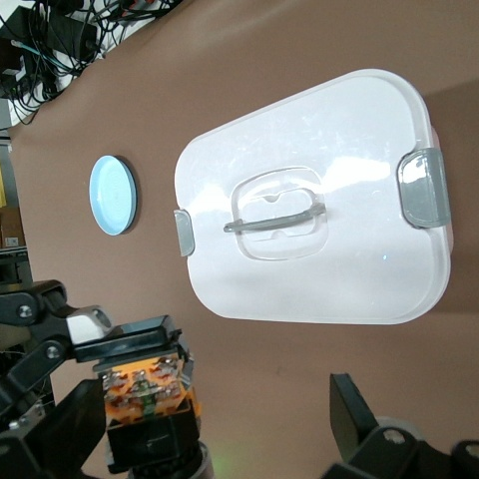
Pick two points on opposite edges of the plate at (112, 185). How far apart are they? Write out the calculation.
Physical size ≈ 18.2 cm
Opposite edges: (113, 157), (113, 235)
Size in the image = 235 − 157 = 78 px
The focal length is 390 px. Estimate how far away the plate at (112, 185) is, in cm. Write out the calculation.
Depth = focal length × physical size / size in the image = 390 × 18.2 / 78 = 91.0 cm
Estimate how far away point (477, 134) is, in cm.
42.4
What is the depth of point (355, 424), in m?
0.114
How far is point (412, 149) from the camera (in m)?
0.326
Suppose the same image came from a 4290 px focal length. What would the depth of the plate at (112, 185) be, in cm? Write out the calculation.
Depth = focal length × physical size / size in the image = 4290 × 18.2 / 78 = 1001.0 cm
